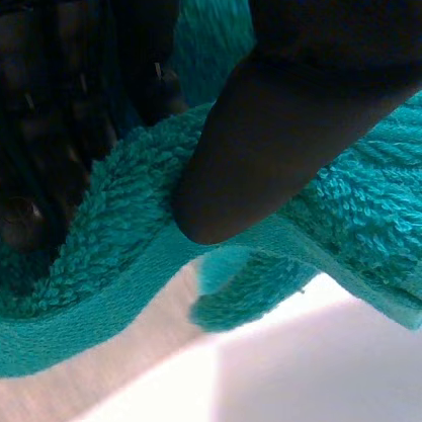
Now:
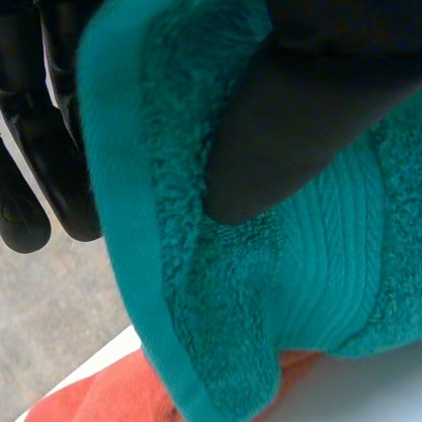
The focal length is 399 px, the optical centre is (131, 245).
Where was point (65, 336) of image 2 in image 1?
out of view
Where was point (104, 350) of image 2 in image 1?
out of view
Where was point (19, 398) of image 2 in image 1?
out of view
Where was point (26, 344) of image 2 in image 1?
out of view
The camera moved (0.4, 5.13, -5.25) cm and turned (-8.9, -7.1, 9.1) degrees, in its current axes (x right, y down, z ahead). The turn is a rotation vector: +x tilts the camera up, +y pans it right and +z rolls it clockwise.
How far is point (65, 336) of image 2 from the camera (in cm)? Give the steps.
In image 1: out of view, so can't triangulate
Estimated depth ≈ 63.0 cm
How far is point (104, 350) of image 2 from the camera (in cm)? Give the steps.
In image 1: out of view, so can't triangulate
Estimated depth ≈ 62.5 cm
